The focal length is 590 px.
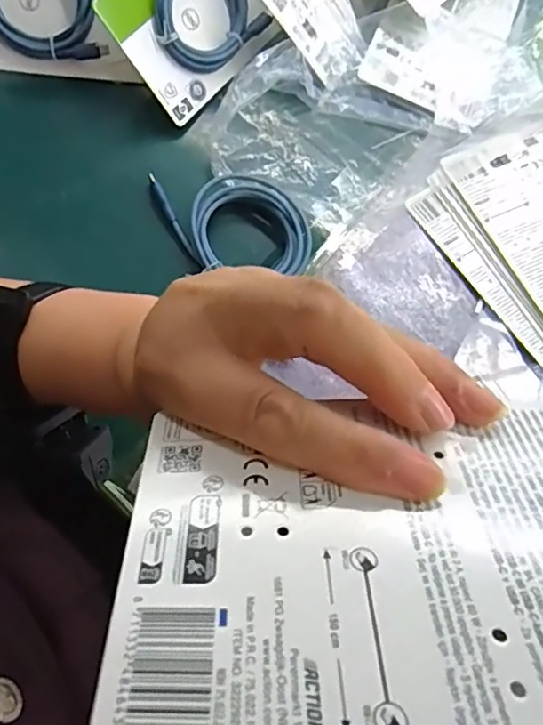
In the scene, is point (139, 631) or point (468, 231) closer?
point (139, 631)

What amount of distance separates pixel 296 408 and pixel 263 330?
24 mm

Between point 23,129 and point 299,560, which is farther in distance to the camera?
point 23,129

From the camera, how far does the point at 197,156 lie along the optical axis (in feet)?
1.444

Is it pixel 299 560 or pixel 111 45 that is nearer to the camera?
pixel 299 560

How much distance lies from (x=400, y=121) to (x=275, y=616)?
410mm

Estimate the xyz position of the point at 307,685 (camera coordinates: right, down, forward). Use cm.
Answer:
(0.7, 6.5, 12.0)

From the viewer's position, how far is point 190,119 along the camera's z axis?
44.9 centimetres

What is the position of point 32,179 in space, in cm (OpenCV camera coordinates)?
(-18.2, -13.9, 43.3)

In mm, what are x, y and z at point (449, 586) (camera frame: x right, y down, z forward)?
(40, 51, 139)

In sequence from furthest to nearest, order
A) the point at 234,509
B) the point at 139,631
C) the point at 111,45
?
the point at 111,45 > the point at 234,509 > the point at 139,631

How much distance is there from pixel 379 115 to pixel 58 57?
0.815 ft

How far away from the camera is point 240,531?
0.151 m

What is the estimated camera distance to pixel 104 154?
1.433 ft

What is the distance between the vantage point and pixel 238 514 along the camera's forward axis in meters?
0.154

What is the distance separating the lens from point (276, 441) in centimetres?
16.1

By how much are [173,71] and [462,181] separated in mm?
229

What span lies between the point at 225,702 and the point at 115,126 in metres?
0.427

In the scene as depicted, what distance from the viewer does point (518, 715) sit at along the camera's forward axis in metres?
0.117

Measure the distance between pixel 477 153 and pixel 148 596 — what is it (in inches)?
16.74

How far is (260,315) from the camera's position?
16.4 centimetres

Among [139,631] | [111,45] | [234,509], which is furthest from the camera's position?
[111,45]

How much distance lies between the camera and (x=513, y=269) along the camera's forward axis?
1.427 feet
